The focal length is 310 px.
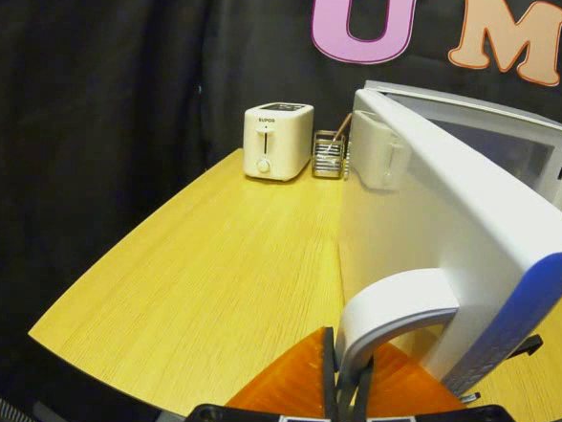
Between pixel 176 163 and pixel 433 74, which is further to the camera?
pixel 176 163

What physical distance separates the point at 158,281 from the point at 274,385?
29.8 centimetres

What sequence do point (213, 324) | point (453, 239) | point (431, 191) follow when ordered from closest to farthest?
point (453, 239)
point (431, 191)
point (213, 324)

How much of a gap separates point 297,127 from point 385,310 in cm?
53.1

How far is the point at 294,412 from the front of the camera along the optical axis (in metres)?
0.08

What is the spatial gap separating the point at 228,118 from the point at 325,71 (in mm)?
302

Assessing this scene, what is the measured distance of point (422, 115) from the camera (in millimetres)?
313

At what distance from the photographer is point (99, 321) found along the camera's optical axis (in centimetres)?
28.1

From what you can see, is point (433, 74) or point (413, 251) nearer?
point (413, 251)

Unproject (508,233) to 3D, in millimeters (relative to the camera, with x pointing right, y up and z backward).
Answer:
(63, -8, -68)

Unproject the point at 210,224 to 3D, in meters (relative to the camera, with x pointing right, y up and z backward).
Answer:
(-0.112, -0.024, -0.477)

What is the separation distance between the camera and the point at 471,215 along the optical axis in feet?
0.28

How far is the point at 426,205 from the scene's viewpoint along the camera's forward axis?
0.404ft

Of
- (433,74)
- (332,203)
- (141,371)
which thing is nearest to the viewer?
(141,371)

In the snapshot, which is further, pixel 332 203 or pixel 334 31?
pixel 334 31

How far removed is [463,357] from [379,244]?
0.12m

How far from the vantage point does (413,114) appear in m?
0.21

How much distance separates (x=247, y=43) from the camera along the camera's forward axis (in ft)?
2.35

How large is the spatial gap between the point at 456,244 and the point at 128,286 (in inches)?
14.31

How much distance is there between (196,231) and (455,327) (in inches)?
16.36

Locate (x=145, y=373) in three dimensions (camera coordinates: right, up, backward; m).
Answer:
(-0.138, -0.169, -0.231)

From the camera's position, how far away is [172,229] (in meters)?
0.46

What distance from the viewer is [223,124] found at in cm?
83.5
